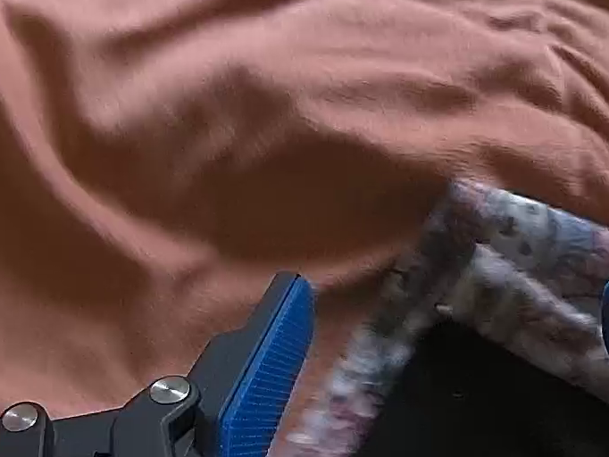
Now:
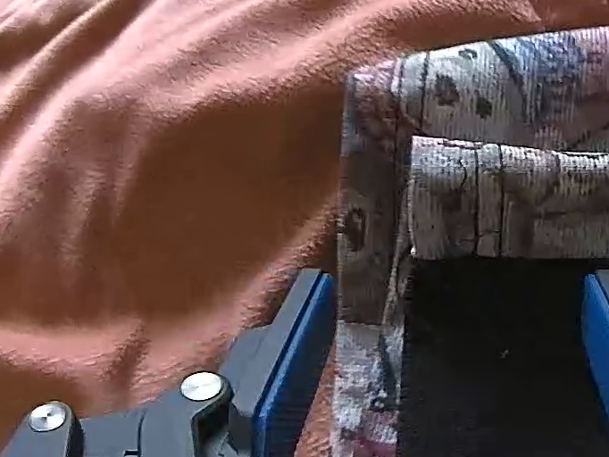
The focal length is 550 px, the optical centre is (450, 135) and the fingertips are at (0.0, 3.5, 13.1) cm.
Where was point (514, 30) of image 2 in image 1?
[563, 201]
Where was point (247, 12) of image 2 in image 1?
[394, 75]
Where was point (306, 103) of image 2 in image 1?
[412, 176]
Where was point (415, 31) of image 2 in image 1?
[502, 164]
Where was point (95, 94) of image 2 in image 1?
[256, 69]
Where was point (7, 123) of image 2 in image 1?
[159, 32]
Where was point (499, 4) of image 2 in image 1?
[561, 173]
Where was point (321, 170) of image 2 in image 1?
[398, 222]
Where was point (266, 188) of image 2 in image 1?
[355, 214]
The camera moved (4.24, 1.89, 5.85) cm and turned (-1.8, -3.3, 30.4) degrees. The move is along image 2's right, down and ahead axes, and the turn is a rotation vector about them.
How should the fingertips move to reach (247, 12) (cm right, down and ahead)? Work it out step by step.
In image 1: (394, 75)
Lens distortion: large, but it has little effect on this depth
Without the rotation = (394, 75) rotated by (1.8, 3.3, -30.4) degrees = (397, 87)
Parallax in x = 397 − 247 = 150 px
Pixels from centre = 397 − 450 = -53 px
Depth = (focal length × move right − pixels from centre × move ahead) ÷ parallax = (550 × 4.24 − (-53) × 5.85) ÷ 150 = (2332 − (-310.05)) ÷ 150 = 2642.05 ÷ 150 = 17.6 cm
Right of the camera ≈ -6.9 cm
Down from the camera ≈ -4.2 cm
Offset = (right, down, depth) − fingertips = (-6.9, -4.2, 17.6) − (0.0, 3.5, 13.1) = (-6.9, -7.7, 4.5) cm
Between the fingers? no
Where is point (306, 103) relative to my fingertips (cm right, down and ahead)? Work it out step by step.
In image 1: (412, 176)
Lens distortion: small
Without the rotation = (412, 176) rotated by (1.8, 3.3, -30.4) degrees = (464, 165)
Parallax in x = 464 − 306 = 158 px
Pixels from centre = 464 − 450 = 14 px
Depth = (focal length × move right − pixels from centre × move ahead) ÷ parallax = (550 × 4.24 − 14 × 5.85) ÷ 158 = (2332 − 81.9) ÷ 158 = 2250.1 ÷ 158 = 14.2 cm
Right of the camera = (x − centre x) × depth ÷ focal length = (306 − 450) × 14.2 ÷ 550 = -3.7 cm
Down from the camera = (y − centre y) × depth ÷ focal length = (103 − 135) × 14.2 ÷ 550 = -0.8 cm
Offset = (right, down, depth) − fingertips = (-3.7, -0.8, 14.2) − (0.0, 3.5, 13.1) = (-3.7, -4.3, 1.1) cm
Between the fingers? no
